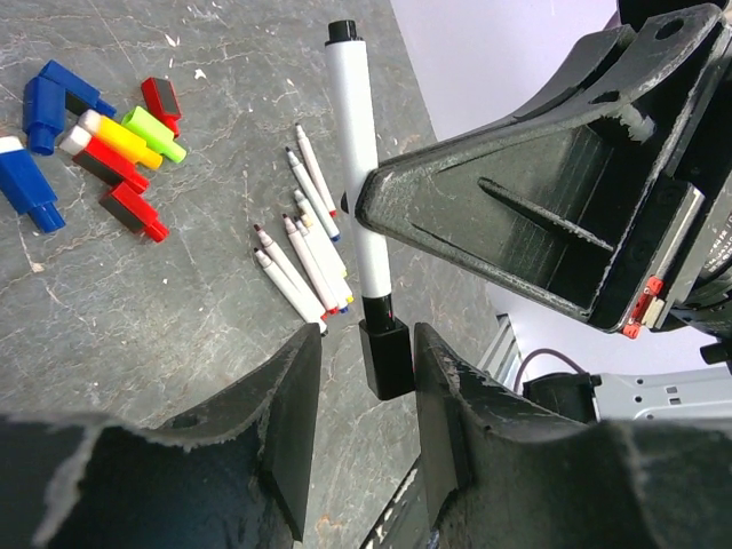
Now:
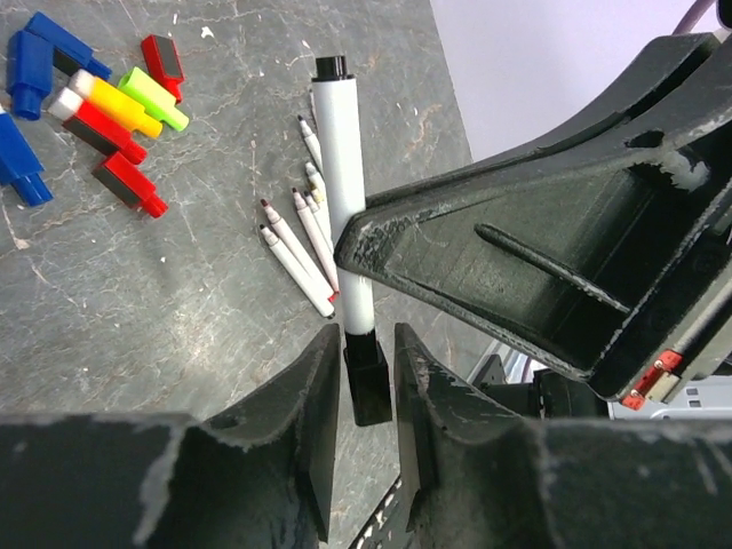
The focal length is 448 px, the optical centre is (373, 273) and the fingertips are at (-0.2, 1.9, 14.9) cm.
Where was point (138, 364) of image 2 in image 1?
[145, 379]
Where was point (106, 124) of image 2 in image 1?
[112, 157]
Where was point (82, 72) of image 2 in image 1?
[91, 112]
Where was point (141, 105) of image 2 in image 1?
[143, 140]
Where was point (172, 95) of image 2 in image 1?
[170, 130]
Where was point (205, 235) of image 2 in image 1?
[203, 258]
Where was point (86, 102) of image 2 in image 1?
[94, 138]
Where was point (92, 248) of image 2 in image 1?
[100, 271]
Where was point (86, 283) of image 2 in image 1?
[95, 303]
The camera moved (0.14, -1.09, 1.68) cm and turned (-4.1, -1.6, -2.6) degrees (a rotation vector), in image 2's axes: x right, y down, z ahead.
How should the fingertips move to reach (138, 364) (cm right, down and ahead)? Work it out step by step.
In image 1: (145, 379)
Lens distortion: small
Without the rotation = (145, 379) rotated by (4.1, 1.6, 2.6) degrees = (160, 335)
Shift in y = 335 - 364 = -29 px
Pixels from centre = 335 - 273 = 62 px
Depth = (focal length * move down - pixels from centre * move ahead) / shift = (448 * (-1.09) - 62 * 1.68) / (-29) = (-488.32 - 104.16) / (-29) = -592.48 / (-29) = 20.4 cm
Right of the camera = (x - centre x) * depth / focal length = (138 - 373) * 20.4 / 448 = -10.7 cm
Down from the camera = (y - centre y) * depth / focal length = (364 - 273) * 20.4 / 448 = 4.1 cm
From the fingertips = (right, down, depth) - fingertips = (-10.7, 4.1, 20.4) - (-0.2, 1.9, 14.9) = (-10.5, 2.2, 5.5) cm
If I closed now, would that point be between the fingertips? no
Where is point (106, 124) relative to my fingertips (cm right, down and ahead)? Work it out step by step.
In image 1: (112, 157)
Lens distortion: small
Without the rotation = (112, 157) rotated by (4.1, 1.6, 2.6) degrees = (129, 113)
Shift in x = 129 - 106 = 23 px
Pixels from centre = 129 - 373 = -244 px
Depth = (focal length * move right - pixels from centre * move ahead) / shift = (448 * 0.14 - (-244) * 1.68) / 23 = (62.72 - (-409.92)) / 23 = 472.64 / 23 = 20.5 cm
Right of the camera: about -12.3 cm
Down from the camera: about -7.0 cm
From the fingertips = (right, down, depth) - fingertips = (-12.3, -7.0, 20.5) - (-0.2, 1.9, 14.9) = (-12.1, -8.9, 5.6) cm
If I closed now, would that point be between the fingertips? no
